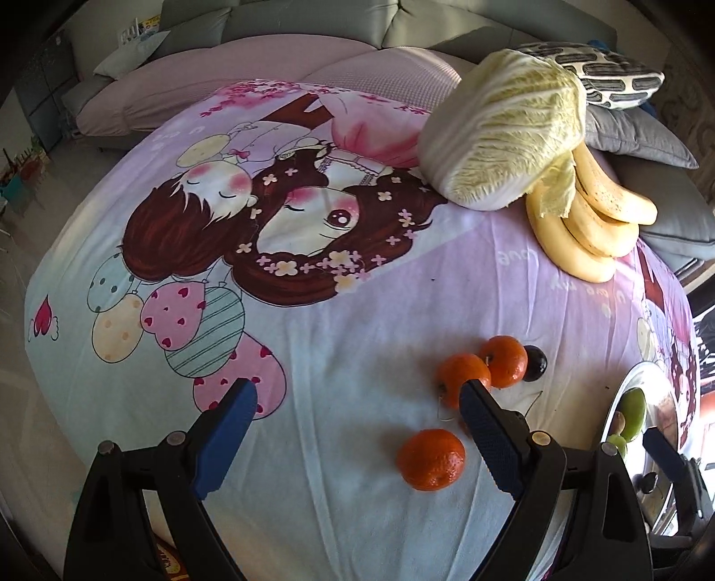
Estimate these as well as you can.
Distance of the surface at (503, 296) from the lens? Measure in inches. The depth is 8.1 inches.
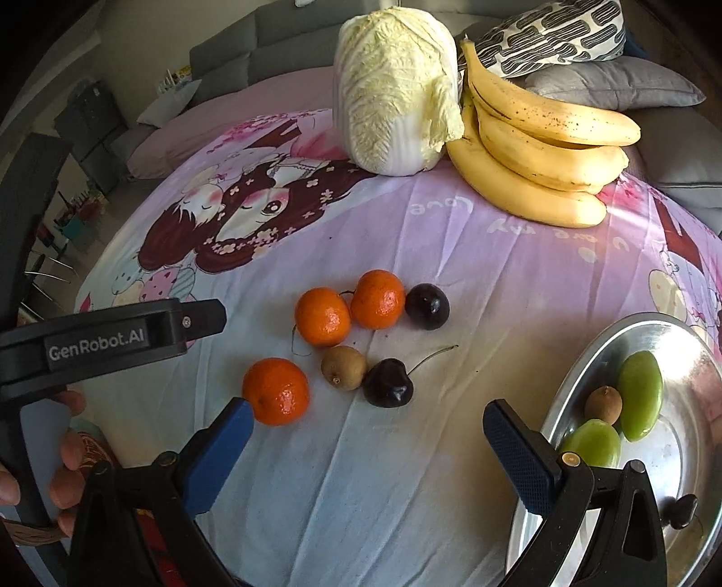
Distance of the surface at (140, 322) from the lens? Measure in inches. The depth is 2.8 inches.
